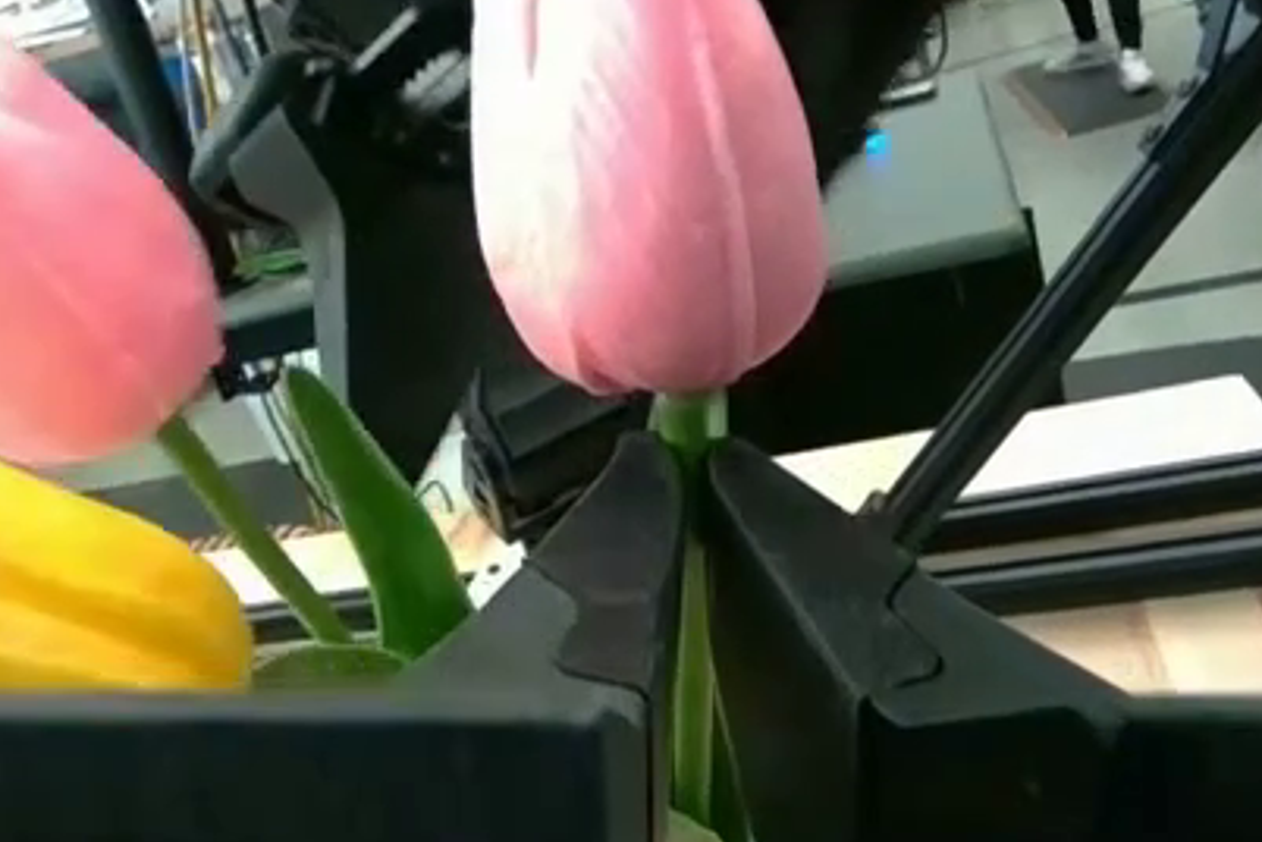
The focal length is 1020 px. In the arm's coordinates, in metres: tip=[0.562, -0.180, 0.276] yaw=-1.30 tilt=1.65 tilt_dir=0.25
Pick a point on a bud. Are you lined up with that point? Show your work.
Bud: pixel (645, 168)
Spot straight below the gripper: (693, 479)
Gap right in the image ≈ 0.004 m
Gap up in the image ≈ -0.012 m (measured in the arm's xy plane; from this camera angle, the point appears above the landing spot)
Image right, in the arm's axes = (cos(yaw), sin(yaw)) = (cos(-1.30), sin(-1.30)) = (0.267, -0.964)
Image up, in the arm's axes = (-sin(yaw), cos(yaw)) = (0.964, 0.267)
Move = gap right * image right + gap up * image up = 0.004 * (0.267, -0.964) + (-0.012) * (0.964, 0.267) = (-0.011, -0.007) m
Goal = tip + move = (0.562, -0.180) + (-0.011, -0.007) = (0.551, -0.187) m
Length of the move = sqrt((-0.011)^2 + (-0.007)^2) = 0.013 m
Lined up (within 0.02 m)? 0.013 < 0.02, so yes
